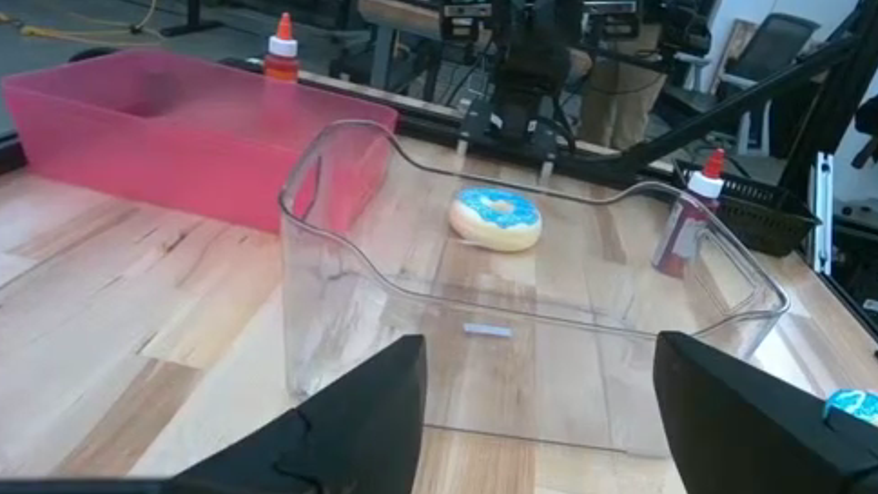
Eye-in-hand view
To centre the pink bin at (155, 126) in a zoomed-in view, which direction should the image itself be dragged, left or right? Right
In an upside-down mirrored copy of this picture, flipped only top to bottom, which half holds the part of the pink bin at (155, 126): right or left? Left
